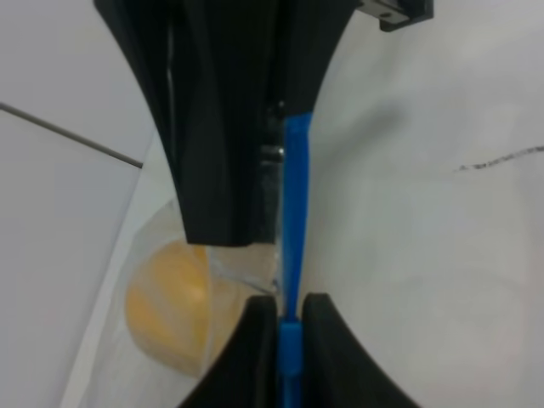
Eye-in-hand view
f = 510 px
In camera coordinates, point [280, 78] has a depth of 4.5 inches.
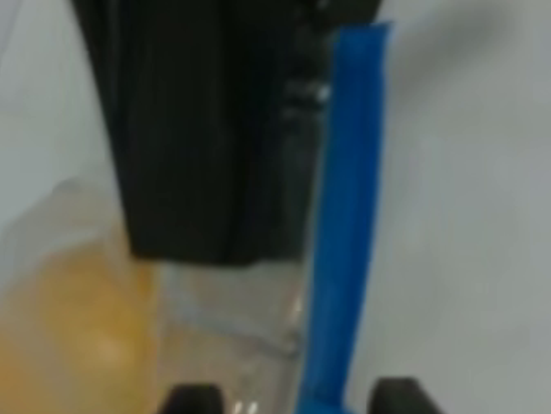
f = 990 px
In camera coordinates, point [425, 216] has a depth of 10.1 inches.
